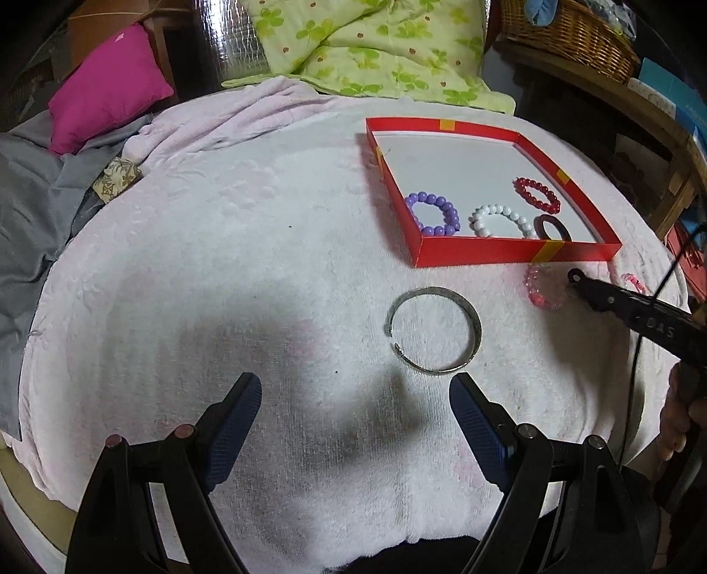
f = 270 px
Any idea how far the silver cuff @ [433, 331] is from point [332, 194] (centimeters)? roughly 17.4 cm
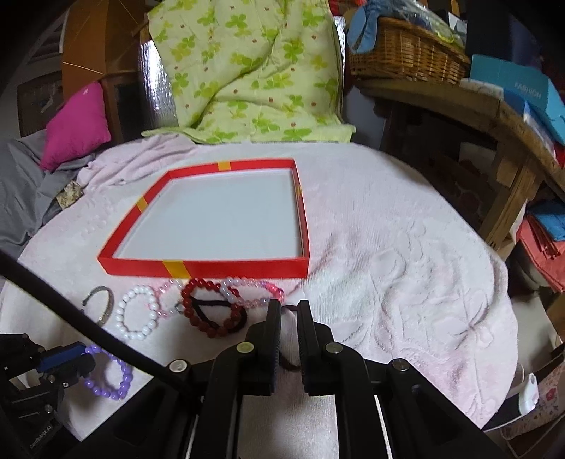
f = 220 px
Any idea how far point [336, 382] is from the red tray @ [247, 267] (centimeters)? roughly 15.6 cm
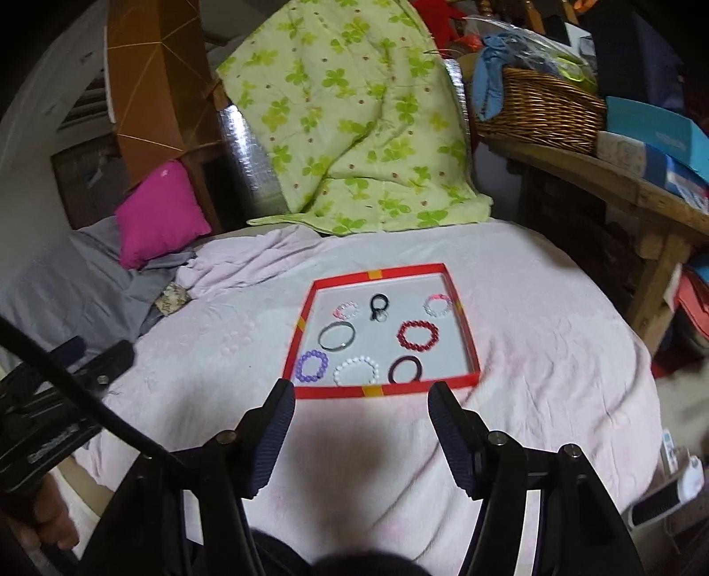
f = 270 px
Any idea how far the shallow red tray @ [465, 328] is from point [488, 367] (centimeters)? roughly 6.8 cm
